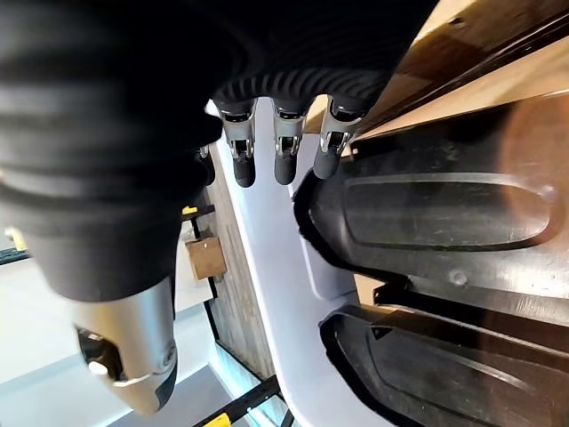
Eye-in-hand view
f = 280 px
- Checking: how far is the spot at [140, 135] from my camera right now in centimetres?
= 5.0
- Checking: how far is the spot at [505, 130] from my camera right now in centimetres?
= 18.7
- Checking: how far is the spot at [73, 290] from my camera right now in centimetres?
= 6.1
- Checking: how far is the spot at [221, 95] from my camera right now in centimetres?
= 8.5
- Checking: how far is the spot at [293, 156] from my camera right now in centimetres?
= 16.6
